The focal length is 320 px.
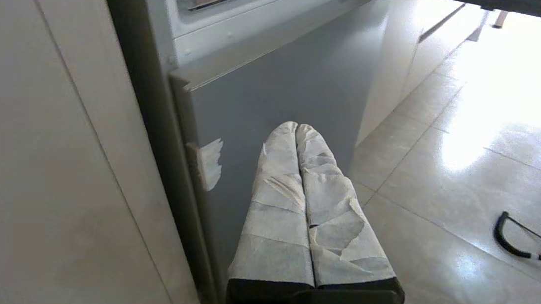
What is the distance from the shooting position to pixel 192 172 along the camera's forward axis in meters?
0.553

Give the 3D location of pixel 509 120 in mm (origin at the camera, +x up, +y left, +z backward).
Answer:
(178, -1353, -1824)

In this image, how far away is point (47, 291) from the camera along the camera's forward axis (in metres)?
0.477

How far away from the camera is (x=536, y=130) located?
1790 millimetres

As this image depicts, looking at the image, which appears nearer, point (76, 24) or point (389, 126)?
point (76, 24)

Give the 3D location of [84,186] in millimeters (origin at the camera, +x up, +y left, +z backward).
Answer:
(-49, 263, -450)

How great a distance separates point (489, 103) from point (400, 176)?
0.940m

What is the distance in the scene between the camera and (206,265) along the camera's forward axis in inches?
29.80

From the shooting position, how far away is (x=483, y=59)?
228.8 centimetres

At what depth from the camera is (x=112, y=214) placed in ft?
1.681

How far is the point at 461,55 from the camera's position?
2305 millimetres

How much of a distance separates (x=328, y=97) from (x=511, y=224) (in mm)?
1098

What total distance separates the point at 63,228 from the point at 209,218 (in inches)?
9.69

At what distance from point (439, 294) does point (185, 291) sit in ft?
2.820

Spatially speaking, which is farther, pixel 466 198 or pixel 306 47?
pixel 466 198

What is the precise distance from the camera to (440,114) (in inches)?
71.39

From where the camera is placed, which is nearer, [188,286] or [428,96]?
[188,286]

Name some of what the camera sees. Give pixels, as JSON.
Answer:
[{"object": "black cable", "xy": [500, 235]}]
